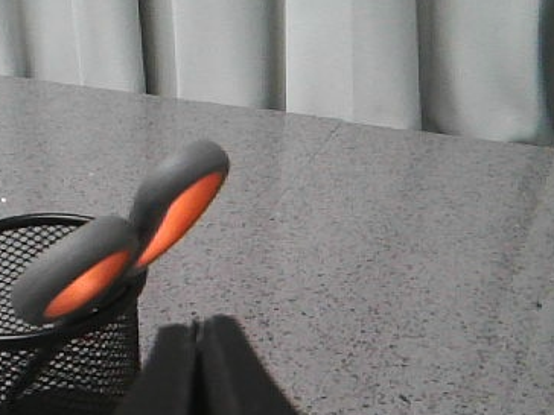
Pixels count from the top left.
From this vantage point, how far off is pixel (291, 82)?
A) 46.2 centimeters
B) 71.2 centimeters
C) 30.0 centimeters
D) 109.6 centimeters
B)
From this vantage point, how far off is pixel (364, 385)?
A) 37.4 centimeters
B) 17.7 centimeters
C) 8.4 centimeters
A)
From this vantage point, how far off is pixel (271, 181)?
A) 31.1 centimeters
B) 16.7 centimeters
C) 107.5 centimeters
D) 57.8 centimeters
D)
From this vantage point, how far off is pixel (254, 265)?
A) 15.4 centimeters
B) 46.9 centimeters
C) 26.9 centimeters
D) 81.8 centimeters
B)
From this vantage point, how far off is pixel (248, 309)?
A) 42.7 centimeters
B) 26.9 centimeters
A)
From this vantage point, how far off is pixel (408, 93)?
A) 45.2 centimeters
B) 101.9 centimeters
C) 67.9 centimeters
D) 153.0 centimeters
C)
